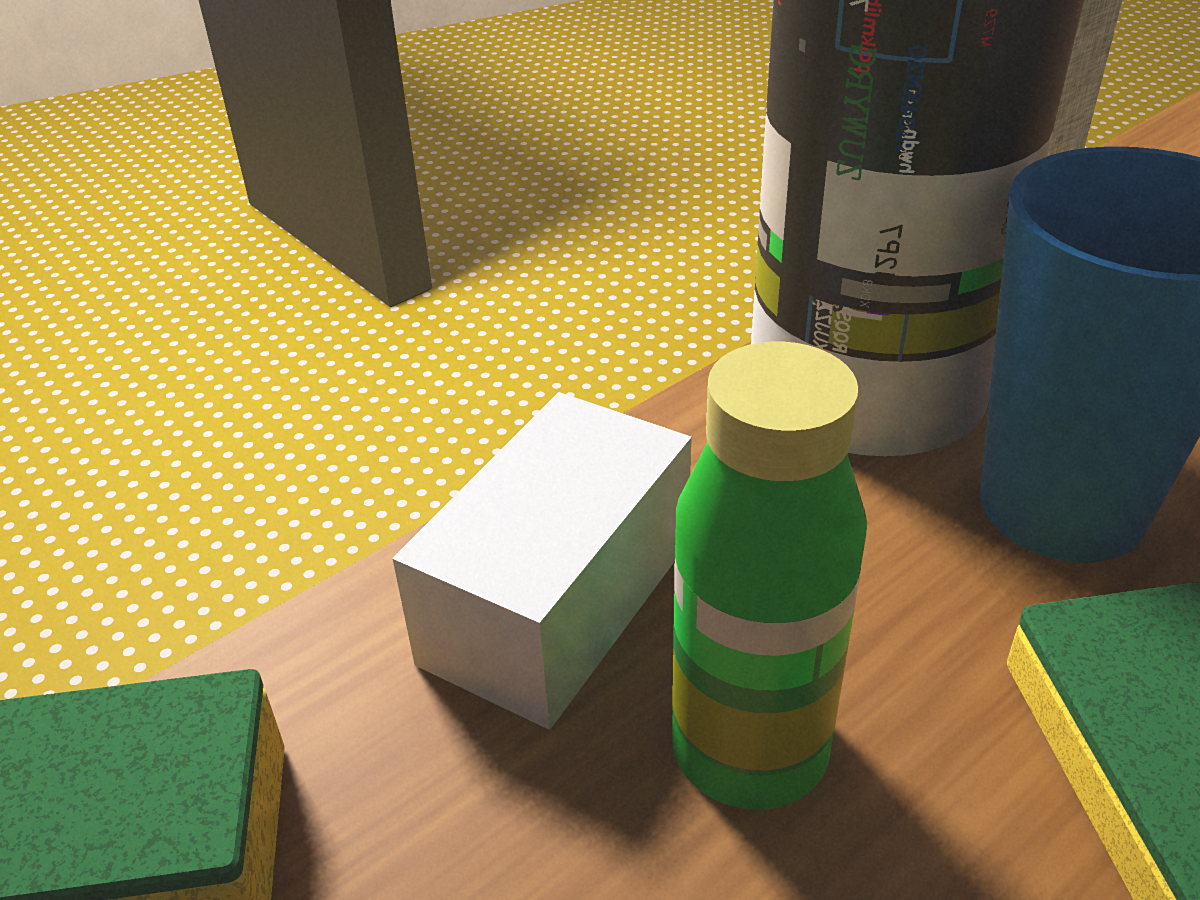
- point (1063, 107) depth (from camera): 60.0 inches
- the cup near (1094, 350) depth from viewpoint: 11.8 inches
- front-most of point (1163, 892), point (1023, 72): point (1163, 892)
